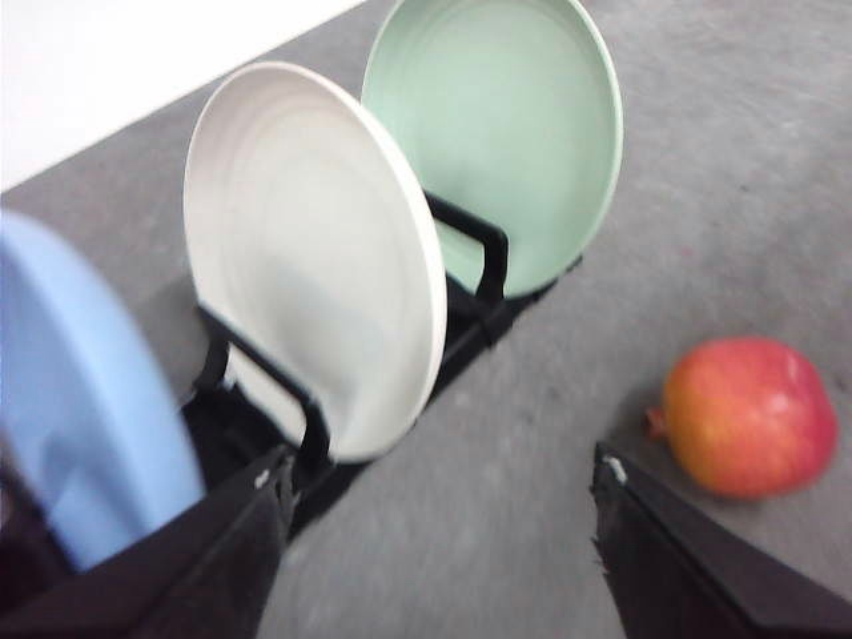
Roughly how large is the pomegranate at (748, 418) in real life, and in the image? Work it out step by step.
Physical span ≈ 8.0 cm
Opposite edges: (691, 475), (807, 360)
Span in the image = √((807 - 691)² + (475 - 360)²) = 163 px
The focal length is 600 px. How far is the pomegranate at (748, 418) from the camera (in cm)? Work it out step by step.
Distance = focal length × physical span / span in the image = 600 × 8.0 / 163 = 29.4 cm
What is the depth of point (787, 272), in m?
0.431
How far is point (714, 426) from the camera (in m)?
0.292
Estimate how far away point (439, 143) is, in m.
0.432
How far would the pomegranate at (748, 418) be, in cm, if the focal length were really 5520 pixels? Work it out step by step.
Distance = focal length × physical span / span in the image = 5520 × 8.0 / 163 = 270.9 cm
